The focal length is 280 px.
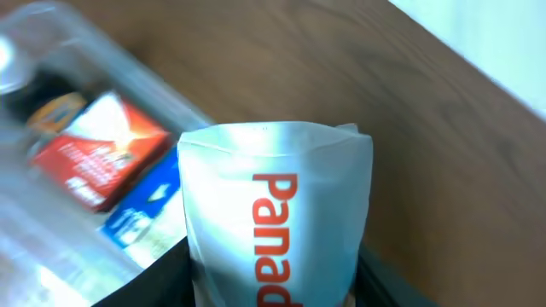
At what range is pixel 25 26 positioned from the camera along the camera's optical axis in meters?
0.19

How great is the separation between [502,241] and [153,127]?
422 mm

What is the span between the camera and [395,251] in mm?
306

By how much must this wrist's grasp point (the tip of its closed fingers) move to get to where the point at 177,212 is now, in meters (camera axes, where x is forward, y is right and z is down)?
(0.148, -0.081, 0.018)

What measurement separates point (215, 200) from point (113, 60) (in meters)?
0.26

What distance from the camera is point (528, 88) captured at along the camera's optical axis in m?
0.36

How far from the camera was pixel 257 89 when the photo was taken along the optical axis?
1.029ft

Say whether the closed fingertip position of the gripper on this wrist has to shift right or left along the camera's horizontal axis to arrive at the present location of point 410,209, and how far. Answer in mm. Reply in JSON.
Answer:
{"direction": "right", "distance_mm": 164}

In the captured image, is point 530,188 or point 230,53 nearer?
point 230,53

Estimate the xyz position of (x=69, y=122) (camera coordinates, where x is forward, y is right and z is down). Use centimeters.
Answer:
(23.1, -16.9, -2.5)

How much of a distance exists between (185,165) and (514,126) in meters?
0.48

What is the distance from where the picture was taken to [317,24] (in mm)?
350

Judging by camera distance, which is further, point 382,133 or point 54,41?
point 382,133

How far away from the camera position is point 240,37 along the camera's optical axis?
324mm

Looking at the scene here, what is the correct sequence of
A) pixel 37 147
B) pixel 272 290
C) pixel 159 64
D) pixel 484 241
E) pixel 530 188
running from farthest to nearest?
1. pixel 530 188
2. pixel 484 241
3. pixel 159 64
4. pixel 37 147
5. pixel 272 290

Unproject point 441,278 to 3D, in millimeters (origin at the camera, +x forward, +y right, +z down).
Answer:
(311, 194, 143)

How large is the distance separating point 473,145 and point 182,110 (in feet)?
1.20

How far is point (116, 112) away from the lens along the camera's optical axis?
0.24m

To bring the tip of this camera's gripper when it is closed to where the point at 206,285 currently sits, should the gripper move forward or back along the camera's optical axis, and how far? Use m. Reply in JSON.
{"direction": "back", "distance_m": 0.023}

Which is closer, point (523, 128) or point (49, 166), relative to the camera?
point (49, 166)

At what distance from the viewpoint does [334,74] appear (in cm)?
33.9

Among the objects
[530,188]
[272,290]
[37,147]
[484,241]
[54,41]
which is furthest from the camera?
[530,188]

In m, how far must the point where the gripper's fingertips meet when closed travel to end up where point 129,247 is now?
0.18

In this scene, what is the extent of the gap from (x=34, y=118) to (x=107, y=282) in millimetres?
150

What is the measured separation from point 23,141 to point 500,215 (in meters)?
0.53

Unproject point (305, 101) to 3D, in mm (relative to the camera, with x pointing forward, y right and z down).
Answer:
(323, 41, -58)

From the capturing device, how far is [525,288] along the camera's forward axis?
1.080 ft
